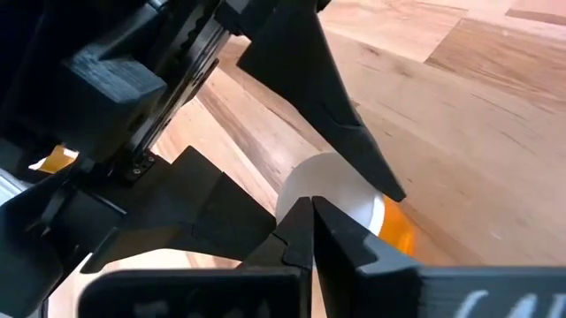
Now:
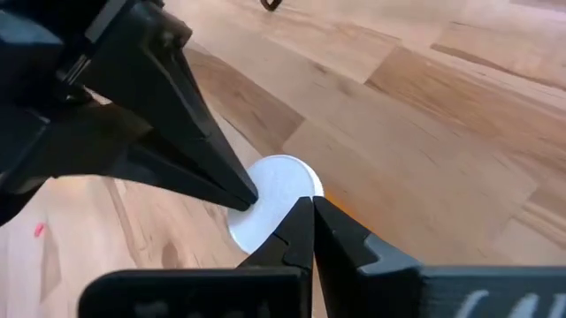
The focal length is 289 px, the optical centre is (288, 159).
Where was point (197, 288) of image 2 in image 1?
on the gripper
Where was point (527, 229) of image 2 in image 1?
out of view
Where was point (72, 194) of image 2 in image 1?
hidden
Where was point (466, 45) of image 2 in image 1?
[554, 6]
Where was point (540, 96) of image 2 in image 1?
out of view
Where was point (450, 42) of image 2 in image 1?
[532, 6]
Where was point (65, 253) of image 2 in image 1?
hidden
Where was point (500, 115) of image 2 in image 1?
out of view
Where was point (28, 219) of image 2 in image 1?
hidden
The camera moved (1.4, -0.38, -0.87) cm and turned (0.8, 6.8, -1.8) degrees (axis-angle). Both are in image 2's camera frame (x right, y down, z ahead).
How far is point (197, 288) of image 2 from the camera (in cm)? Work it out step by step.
In image 1: it moves with the camera, so can't triangulate
Depth by eye ~ 3.5 cm
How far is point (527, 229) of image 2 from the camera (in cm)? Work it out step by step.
In image 1: out of view, so can't triangulate
Depth by eye ~ 13.0 cm
